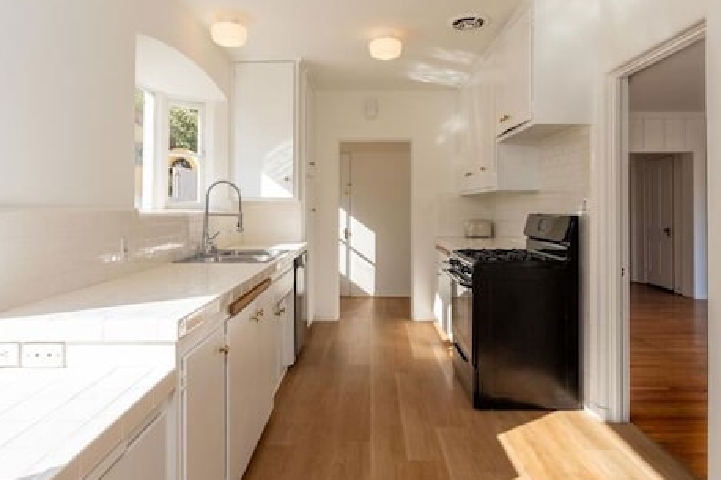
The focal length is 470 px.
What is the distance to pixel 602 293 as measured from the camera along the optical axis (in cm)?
271

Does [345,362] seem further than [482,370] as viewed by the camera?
Yes

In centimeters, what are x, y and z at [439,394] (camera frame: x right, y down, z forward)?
(53, 101, 319)

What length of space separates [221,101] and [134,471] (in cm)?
331

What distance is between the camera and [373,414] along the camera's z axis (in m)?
2.87

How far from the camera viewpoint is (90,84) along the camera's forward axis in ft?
6.42

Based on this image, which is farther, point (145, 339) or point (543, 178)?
point (543, 178)

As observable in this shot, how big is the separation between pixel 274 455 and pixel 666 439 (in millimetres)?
2044

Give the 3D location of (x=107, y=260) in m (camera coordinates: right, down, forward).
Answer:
(-1.08, 0.08, 2.05)

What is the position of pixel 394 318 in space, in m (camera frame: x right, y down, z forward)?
(0.38, 0.87, 5.35)

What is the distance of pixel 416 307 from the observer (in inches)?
204

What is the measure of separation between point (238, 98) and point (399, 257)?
11.2 feet

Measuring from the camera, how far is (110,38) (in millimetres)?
2092

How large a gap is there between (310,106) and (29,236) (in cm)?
344

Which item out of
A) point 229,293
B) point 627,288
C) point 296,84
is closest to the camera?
point 229,293

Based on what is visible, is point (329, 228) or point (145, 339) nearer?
point (145, 339)

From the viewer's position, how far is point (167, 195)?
3423 millimetres

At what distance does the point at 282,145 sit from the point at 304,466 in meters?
2.54

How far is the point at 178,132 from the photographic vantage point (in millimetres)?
3670

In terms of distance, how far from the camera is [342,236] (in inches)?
265

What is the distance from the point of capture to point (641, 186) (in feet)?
25.0

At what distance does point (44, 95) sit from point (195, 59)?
5.28 ft

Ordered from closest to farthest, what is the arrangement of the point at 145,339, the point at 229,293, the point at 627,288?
the point at 145,339
the point at 229,293
the point at 627,288
